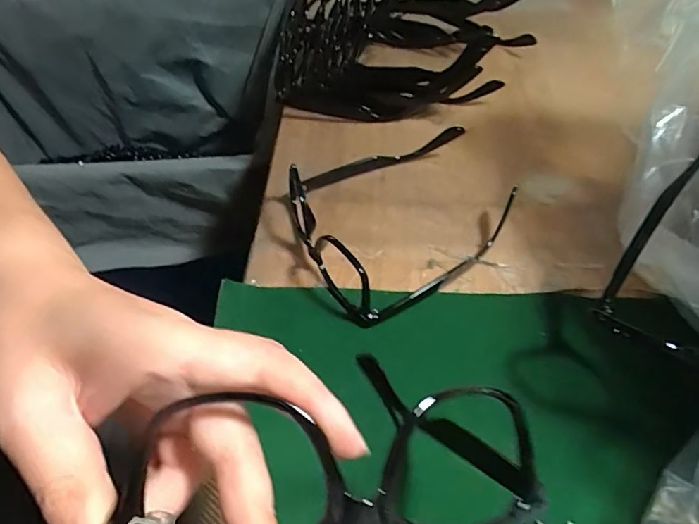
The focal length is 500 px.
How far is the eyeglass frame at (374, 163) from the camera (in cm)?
37.7
